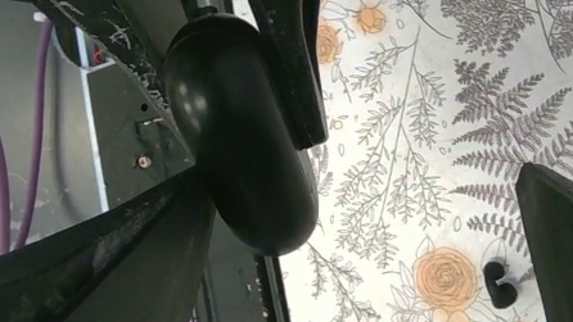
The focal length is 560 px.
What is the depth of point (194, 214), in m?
0.131
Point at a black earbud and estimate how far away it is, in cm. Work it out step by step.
Pixel: (502, 290)
Edge pixels: (490, 261), (507, 305)
Apparent size = √((507 - 490)² + (305 - 261)²) = 47 px
Actual size ≈ 2.6 cm
Distance from the camera = focal length · actual size / apparent size = 560 · 2.6 / 47 = 31.0 cm
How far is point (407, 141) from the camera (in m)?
0.359
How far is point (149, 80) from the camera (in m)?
0.134
